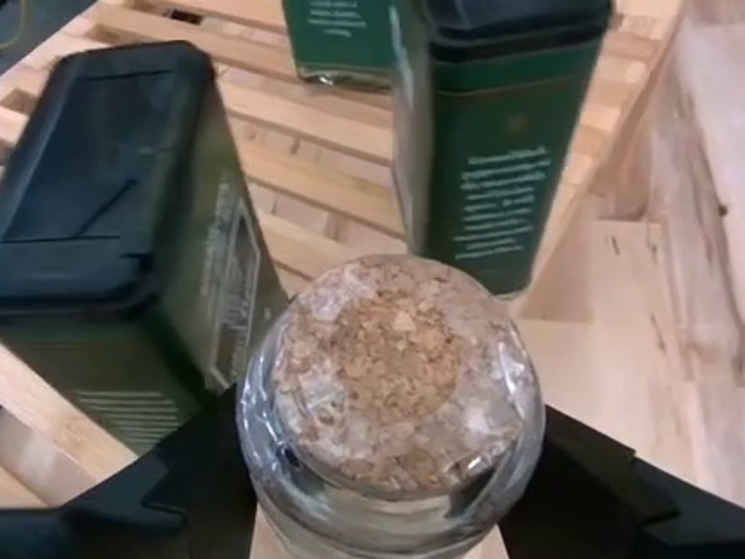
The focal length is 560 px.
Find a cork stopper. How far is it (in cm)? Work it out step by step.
Position in the image: (400, 370)
Edges: (281, 342), (518, 410)
Size in the image = sqrt((518 - 281)^2 + (410 - 342)^2) = 247 px
Physical size ≈ 3.2 cm
Distance from the camera = focal length * physical size / size in the image = 560 * 3.2 / 247 = 7.3 cm
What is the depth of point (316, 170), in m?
0.20
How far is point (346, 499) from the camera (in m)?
0.07
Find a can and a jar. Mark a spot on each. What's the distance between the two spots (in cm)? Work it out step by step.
Can: pixel (115, 276), depth ≈ 7.7 cm
Jar: pixel (393, 410), depth ≈ 6.9 cm
Gap in the image plane ≈ 4.1 cm
Depth gap = 7.7 - 6.9 = 0.8 cm
Distance = sqrt(gap in the image plane^2 + depth gap^2) = sqrt(4.1^2 + 0.8^2) = 4.2 cm
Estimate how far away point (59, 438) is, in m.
0.15
